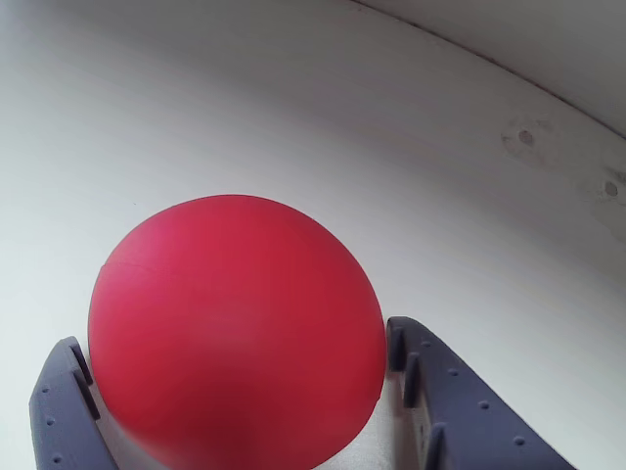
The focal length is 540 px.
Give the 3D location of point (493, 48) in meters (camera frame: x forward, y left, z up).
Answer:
(0.174, -0.050, 0.065)

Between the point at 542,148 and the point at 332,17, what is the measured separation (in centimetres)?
9.3

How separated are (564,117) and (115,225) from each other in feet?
0.492

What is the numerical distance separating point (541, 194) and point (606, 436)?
7.6 cm

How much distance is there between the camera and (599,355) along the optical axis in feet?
0.430

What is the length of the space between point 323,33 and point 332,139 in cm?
5.1

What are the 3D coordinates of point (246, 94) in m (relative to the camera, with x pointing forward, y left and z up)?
(0.169, 0.035, 0.045)

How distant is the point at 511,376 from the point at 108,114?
0.153 meters

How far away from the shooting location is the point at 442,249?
0.146 meters

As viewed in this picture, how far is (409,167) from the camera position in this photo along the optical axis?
6.20 inches

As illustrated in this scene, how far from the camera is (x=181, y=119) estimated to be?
163 mm

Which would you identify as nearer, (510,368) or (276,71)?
(510,368)

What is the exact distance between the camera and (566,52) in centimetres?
15.3

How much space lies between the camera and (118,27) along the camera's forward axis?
19.0 cm

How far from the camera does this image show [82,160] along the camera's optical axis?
156 mm

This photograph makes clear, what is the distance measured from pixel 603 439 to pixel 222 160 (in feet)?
0.450

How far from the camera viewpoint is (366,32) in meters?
0.186

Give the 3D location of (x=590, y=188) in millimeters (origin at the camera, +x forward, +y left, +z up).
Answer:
(155, -76, 14)

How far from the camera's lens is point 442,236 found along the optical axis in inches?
5.80
